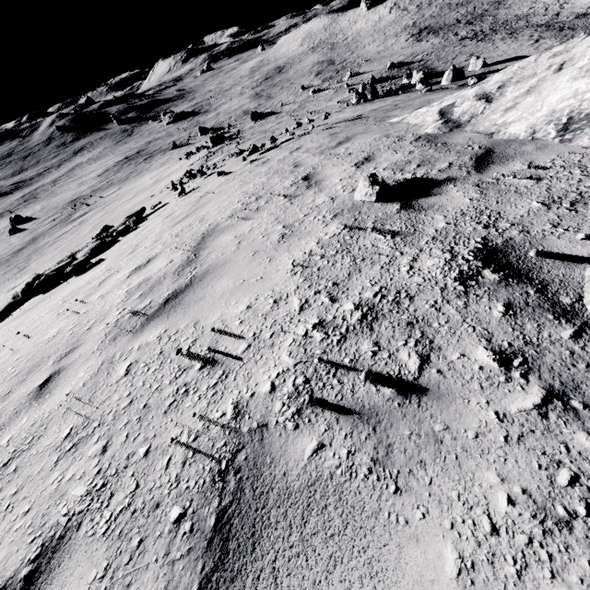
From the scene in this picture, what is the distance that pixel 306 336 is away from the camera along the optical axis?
6.63 feet

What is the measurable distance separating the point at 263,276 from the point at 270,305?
21.9 inches

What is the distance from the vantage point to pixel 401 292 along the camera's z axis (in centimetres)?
207

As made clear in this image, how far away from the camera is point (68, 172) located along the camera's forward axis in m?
61.1

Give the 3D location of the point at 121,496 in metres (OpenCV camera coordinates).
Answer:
(-0.93, 1.08, 1.58)

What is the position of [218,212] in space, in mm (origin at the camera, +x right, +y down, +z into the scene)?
(-1488, -1595, 5703)

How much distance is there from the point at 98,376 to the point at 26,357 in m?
1.90

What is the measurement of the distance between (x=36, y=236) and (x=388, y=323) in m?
39.4

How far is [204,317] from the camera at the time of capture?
273 centimetres

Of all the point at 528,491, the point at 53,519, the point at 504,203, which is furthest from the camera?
the point at 504,203

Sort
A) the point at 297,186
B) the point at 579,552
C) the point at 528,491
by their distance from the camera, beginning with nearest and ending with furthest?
the point at 579,552
the point at 528,491
the point at 297,186

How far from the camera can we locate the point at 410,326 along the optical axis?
1.80m

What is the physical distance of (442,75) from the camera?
31.2 m

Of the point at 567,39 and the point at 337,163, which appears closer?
the point at 337,163

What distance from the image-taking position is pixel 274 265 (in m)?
3.04

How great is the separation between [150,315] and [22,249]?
114 ft

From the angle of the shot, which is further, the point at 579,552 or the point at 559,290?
the point at 559,290

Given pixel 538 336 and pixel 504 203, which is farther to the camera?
pixel 504 203

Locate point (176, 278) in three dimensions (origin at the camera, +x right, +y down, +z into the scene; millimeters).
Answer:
(-1522, -207, 3789)

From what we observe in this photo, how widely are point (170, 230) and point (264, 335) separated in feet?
17.2

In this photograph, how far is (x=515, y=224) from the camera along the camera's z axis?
2.32 meters

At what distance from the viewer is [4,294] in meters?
18.4

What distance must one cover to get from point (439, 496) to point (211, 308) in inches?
89.1
